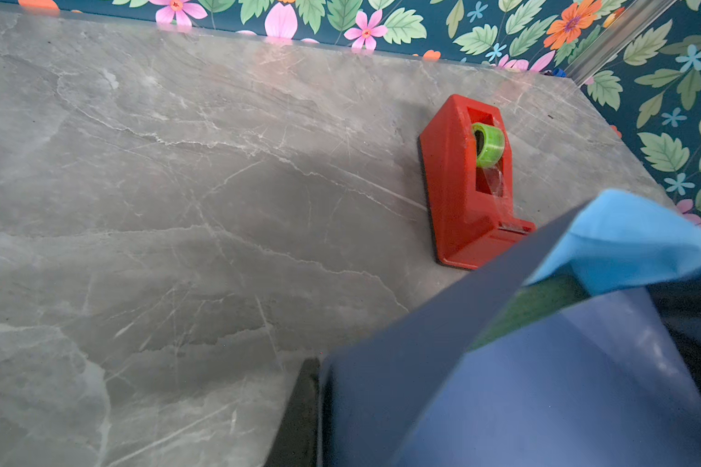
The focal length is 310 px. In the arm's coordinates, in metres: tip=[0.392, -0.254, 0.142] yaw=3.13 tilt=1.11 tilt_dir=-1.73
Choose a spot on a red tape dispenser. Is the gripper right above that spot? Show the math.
Red tape dispenser: pixel (463, 140)
Going straight down, the gripper lands at: (266, 409)
Error right in the picture ≈ 0.150 m
Error up in the picture ≈ 0.194 m
Picture right, in the arm's axes = (cos(yaw), sin(yaw)) = (cos(3.13), sin(3.13)) = (-1.000, 0.012)
Picture up, in the arm's axes = (-sin(yaw), cos(yaw)) = (-0.012, -1.000)
Move = error right × picture right + error up × picture up = 0.150 × (-1.000, 0.012) + 0.194 × (-0.012, -1.000) = (-0.152, -0.192) m
Goal = tip + move = (0.392, -0.254) + (-0.152, -0.192) = (0.240, -0.446) m
Distance to move = √((-0.152)² + (-0.192)²) = 0.245 m
Lined up (within 0.02 m)? 0.245 ≥ 0.02, so no
